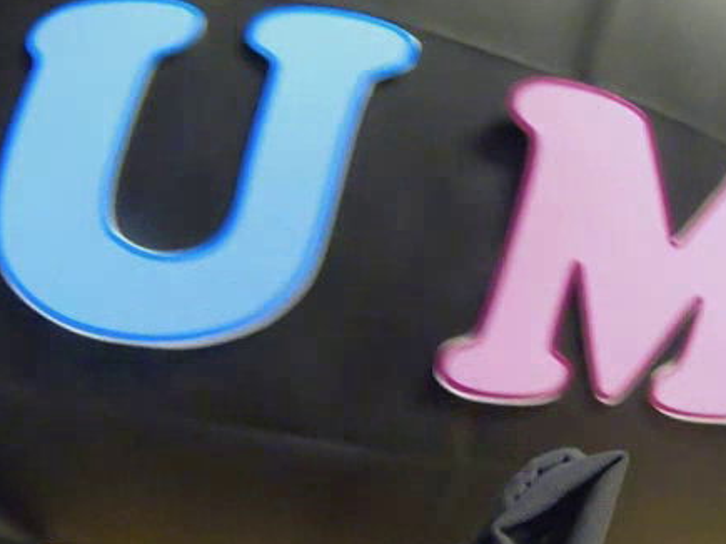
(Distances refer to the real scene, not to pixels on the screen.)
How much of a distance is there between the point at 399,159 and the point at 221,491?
0.362 meters

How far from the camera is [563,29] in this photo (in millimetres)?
400

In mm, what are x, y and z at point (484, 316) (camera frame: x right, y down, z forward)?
(97, 40, 427)

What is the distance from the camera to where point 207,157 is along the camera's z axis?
0.400 m

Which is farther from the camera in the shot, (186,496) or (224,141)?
(186,496)

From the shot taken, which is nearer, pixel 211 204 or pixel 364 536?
pixel 211 204

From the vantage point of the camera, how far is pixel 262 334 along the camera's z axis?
0.427 meters

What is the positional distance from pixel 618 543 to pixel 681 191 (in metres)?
0.436

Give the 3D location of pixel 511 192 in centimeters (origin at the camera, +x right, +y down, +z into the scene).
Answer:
(11.3, -7.3, 41.6)

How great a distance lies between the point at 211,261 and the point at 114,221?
93 mm

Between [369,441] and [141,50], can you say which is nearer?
[141,50]

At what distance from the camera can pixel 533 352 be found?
1.408 feet

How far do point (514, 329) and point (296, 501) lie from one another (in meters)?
0.270

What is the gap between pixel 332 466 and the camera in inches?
17.94

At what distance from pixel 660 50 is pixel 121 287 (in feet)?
1.643

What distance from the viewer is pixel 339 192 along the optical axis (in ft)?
1.349

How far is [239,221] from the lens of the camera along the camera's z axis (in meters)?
0.409

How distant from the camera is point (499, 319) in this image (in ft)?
1.394

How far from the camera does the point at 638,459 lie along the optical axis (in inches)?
17.96

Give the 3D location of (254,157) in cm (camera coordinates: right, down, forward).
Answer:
(-8.6, -9.9, 40.3)

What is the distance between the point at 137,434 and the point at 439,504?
29.7 centimetres
